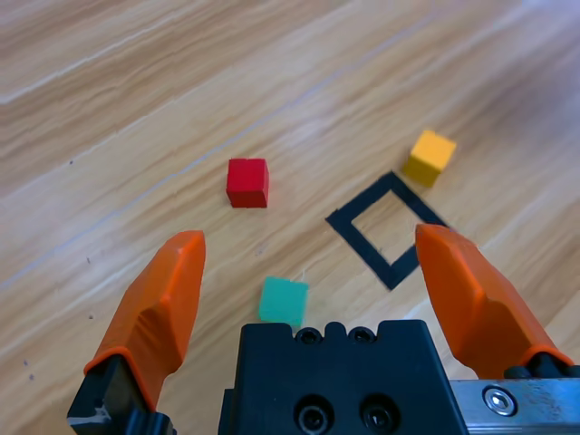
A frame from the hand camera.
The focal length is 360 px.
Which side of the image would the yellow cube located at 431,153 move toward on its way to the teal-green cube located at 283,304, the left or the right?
Left.
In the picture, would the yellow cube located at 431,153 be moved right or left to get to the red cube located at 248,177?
Left.
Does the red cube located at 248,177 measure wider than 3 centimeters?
Yes.
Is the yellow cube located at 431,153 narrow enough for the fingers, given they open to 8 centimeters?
Yes.
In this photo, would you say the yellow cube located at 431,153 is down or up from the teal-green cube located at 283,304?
Up.
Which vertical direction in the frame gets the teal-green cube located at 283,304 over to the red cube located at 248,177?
Up.
